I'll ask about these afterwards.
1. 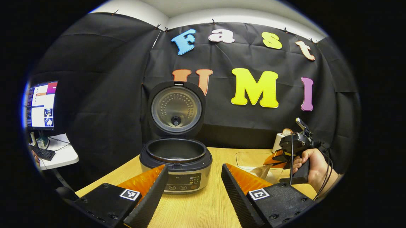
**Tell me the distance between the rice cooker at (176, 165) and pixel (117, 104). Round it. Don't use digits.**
seventy-four centimetres

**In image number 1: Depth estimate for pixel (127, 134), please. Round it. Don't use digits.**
seventy-two centimetres

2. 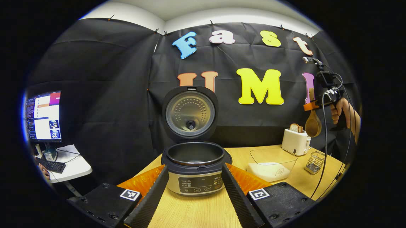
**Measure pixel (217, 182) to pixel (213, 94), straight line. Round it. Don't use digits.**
thirty-three centimetres

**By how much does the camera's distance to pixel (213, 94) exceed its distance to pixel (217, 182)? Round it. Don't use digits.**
seventeen centimetres

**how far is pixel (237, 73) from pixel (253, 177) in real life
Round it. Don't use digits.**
seventy-four centimetres

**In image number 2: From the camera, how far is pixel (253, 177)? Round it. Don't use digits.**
nine centimetres

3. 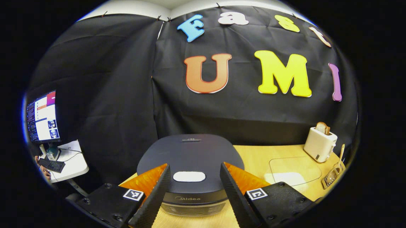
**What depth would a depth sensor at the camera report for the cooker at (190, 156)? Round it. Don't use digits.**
twenty-one centimetres

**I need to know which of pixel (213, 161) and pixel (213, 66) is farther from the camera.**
pixel (213, 66)

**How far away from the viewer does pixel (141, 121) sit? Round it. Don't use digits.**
seventy centimetres

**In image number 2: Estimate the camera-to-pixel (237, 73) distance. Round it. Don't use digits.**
seventy centimetres

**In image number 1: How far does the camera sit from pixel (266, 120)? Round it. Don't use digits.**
sixty-five centimetres

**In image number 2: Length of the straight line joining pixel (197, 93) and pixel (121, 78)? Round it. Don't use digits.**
sixty-eight centimetres

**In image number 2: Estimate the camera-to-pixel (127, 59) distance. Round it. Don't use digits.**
sixty-five centimetres

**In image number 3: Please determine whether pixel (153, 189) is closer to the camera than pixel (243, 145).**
yes

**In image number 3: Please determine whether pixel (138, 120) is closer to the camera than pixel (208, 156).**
no

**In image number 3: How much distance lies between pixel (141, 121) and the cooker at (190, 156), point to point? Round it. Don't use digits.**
sixty-four centimetres

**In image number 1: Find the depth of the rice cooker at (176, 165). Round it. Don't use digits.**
twenty-four centimetres

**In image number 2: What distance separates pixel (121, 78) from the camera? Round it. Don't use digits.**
sixty-five centimetres

